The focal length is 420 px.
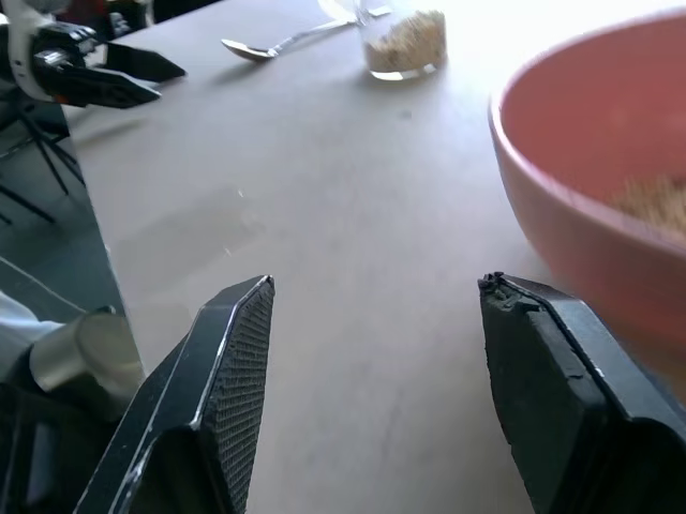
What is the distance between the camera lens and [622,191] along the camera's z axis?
167 millimetres

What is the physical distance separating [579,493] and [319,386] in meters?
0.10

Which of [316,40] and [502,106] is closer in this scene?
[502,106]

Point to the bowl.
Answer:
(600, 161)

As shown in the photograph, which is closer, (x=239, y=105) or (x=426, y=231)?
(x=426, y=231)

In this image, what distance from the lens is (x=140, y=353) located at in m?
0.19

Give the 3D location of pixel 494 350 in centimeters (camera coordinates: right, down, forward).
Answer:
(3.3, 1.8, 8.9)

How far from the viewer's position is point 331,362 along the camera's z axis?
163 mm

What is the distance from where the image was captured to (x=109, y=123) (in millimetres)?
389

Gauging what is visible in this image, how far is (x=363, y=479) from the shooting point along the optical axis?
0.13 meters

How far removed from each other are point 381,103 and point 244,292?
0.834 ft

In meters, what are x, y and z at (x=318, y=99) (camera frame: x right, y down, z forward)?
(-0.014, -0.127, 0.328)

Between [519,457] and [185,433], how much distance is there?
0.06 m

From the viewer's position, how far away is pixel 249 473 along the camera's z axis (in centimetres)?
7.4

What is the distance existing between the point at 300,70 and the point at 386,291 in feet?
0.89

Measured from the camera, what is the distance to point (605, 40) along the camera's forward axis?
0.510 feet

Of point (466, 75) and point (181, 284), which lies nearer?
point (181, 284)

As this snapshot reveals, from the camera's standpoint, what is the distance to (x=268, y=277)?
0.329ft
